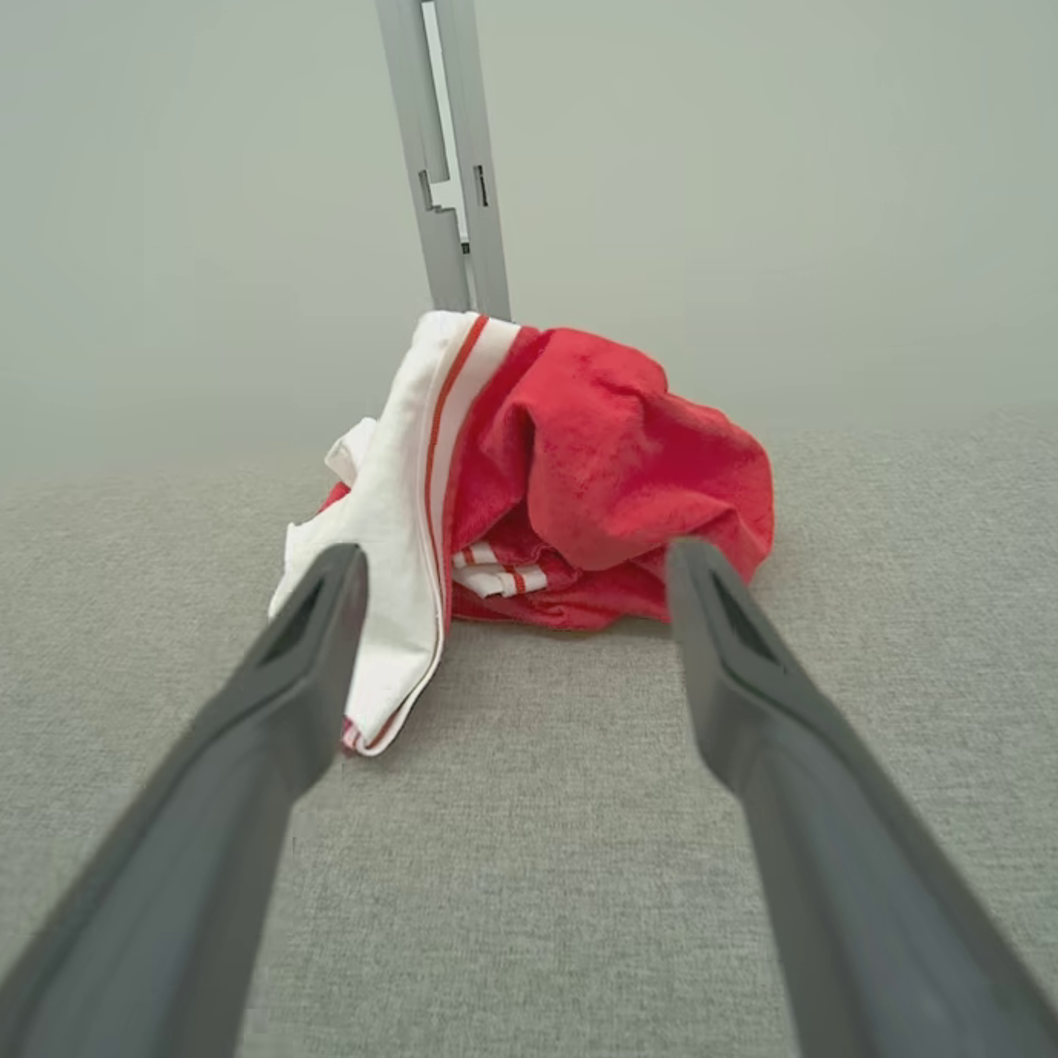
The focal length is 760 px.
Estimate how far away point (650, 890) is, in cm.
20.6
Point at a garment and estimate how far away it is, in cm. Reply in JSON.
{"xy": [532, 465], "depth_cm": 25.3}
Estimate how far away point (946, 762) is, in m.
0.23
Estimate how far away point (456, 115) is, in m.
0.67
